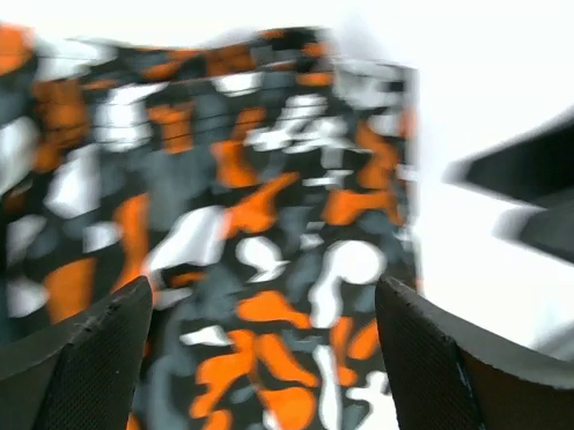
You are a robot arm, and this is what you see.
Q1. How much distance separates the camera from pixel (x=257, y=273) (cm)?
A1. Close to 23.8 cm.

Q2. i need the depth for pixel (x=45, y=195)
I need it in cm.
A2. Somewhere near 17.6 cm.

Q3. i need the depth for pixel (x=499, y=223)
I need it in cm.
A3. Depth: 45.7 cm.

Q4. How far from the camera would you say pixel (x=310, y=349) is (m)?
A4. Roughly 0.257 m from the viewpoint.

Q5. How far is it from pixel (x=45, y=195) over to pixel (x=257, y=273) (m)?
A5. Roughly 0.110 m.

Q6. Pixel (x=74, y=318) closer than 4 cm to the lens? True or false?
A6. false

